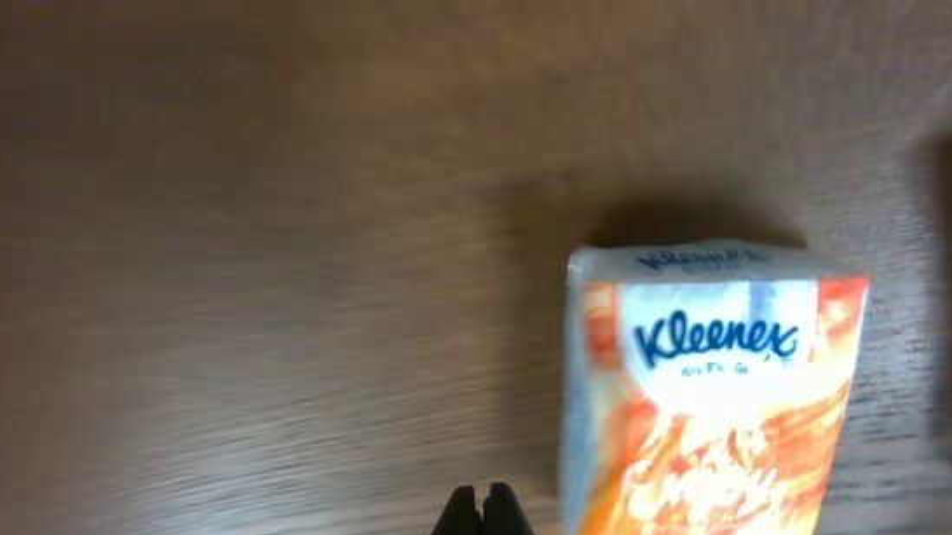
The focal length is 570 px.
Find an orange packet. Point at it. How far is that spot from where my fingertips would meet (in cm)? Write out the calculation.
Where the fingertips would meet: pixel (483, 515), depth: about 9.5 cm
Orange packet: pixel (717, 323), depth: about 10.7 cm
Forward = object depth - fingertip depth = 10.7 - 9.5 = 1.2 cm
Right of the fingertips: about 4.4 cm
Down from the fingertips: about -3.2 cm
Distance = sqrt(forward^2 + right^2 + down^2) = sqrt(1.2^2 + 4.4^2 + (-3.2)^2) = 5.6 cm
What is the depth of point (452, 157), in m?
0.14
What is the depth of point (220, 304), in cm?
15.7
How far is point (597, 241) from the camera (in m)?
0.14
